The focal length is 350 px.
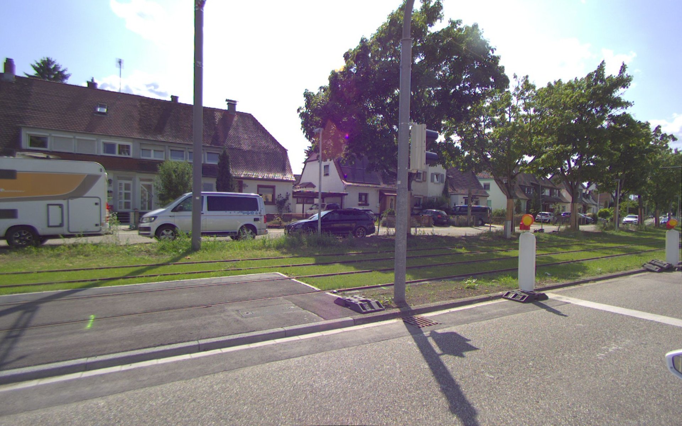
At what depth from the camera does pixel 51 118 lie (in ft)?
76.5

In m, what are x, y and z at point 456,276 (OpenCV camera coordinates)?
(2.77, 1.44, 8.58)

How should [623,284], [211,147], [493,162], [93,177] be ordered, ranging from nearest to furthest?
[623,284]
[93,177]
[493,162]
[211,147]

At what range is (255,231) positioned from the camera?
48.7 ft

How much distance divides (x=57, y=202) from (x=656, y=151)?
176 feet

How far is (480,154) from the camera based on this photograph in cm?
2486

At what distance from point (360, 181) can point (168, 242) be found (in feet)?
77.5

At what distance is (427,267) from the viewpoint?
9.61m

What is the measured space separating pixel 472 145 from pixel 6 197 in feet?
70.7

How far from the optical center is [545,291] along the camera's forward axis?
6.97 m

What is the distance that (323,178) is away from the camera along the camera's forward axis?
1391 inches

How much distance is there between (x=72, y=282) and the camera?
22.4 ft

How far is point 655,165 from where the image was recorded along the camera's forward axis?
46668mm

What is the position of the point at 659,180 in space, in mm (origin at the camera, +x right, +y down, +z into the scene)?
(43387, -4631, 48004)

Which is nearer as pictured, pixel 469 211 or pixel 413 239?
pixel 413 239

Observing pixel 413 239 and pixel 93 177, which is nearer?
pixel 93 177

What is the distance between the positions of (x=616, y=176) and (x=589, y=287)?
37.7 m

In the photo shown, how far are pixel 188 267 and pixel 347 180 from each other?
2481cm

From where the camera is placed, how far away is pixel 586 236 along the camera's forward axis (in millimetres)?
22432

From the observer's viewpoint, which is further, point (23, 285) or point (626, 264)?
point (626, 264)

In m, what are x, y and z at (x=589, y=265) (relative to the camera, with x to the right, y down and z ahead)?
(7.31, 1.41, 10.40)

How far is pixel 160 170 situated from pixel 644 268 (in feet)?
79.8

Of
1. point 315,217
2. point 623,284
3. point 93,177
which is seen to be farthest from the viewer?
point 315,217
